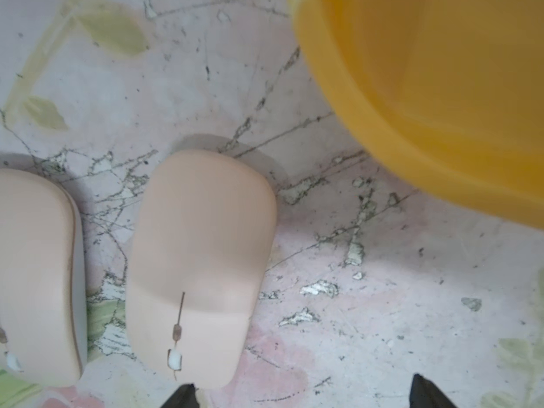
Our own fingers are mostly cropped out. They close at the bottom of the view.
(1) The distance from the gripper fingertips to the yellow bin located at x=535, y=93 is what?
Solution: Something like 12.9 cm.
